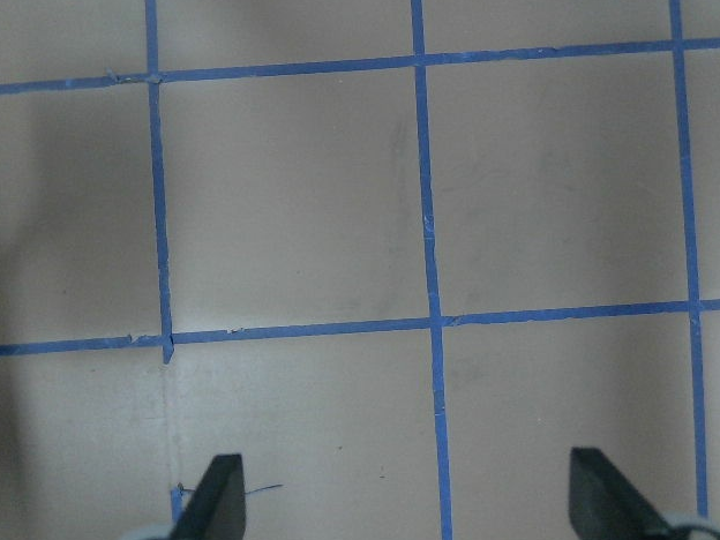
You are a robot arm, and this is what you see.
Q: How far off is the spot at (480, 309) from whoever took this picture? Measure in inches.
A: Around 19.3 in.
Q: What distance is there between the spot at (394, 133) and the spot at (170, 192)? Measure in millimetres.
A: Straight line: 211 mm.
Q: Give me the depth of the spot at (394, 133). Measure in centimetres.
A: The depth is 48.9 cm.
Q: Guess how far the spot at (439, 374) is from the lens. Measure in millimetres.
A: Around 491 mm.
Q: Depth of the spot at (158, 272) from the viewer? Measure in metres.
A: Close to 0.491 m.
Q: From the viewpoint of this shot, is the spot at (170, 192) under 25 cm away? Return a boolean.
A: false
